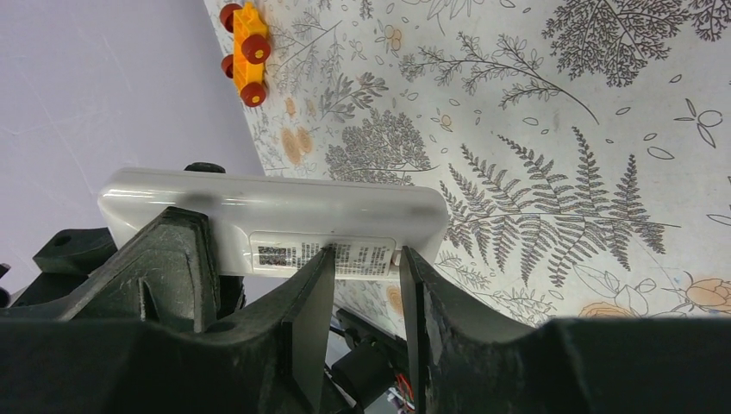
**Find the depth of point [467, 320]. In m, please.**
0.077 m

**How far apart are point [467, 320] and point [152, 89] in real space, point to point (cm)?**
60.8 cm

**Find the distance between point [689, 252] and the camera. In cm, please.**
16.4 cm

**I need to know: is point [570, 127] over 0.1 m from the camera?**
yep

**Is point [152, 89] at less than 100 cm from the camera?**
yep

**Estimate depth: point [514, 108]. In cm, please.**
20.2 cm

